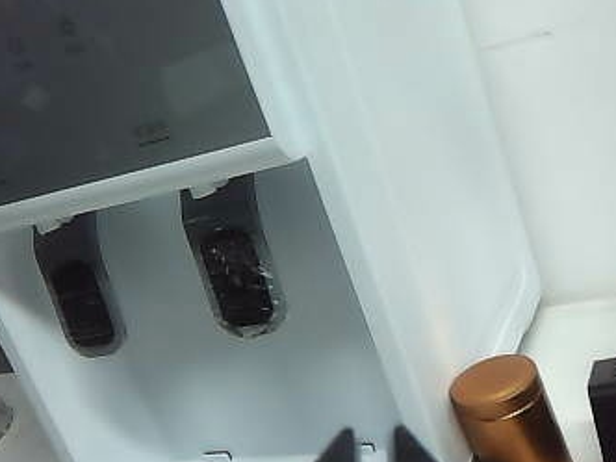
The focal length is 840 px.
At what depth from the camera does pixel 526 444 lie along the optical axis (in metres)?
0.415

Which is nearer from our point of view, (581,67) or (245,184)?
(245,184)

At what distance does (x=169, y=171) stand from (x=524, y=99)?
0.927ft

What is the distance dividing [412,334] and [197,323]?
14.2cm

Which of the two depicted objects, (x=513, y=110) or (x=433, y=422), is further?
(x=513, y=110)

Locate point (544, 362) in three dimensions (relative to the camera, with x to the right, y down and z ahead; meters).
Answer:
(0.155, 0.086, 0.544)

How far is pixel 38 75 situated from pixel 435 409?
0.818ft

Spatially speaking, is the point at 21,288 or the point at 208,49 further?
the point at 21,288

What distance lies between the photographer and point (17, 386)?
837 mm

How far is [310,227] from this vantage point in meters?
0.434

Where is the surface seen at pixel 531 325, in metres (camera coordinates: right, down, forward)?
(0.159, 0.068, 0.594)

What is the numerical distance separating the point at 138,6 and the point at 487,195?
26.1 centimetres

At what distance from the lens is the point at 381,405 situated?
1.550ft

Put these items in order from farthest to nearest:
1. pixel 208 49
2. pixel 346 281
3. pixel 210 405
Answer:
pixel 210 405 → pixel 346 281 → pixel 208 49

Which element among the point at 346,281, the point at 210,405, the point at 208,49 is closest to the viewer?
the point at 208,49

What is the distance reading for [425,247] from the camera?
44.2 centimetres

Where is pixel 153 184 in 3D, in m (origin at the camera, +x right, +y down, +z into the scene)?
(-0.072, -0.022, 0.397)

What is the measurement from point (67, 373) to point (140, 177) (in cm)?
17.8

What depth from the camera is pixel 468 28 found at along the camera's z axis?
562mm

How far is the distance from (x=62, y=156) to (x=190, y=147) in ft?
0.238

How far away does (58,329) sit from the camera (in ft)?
1.686

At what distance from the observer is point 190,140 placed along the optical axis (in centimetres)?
38.0

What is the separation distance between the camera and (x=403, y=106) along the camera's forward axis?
0.445 meters
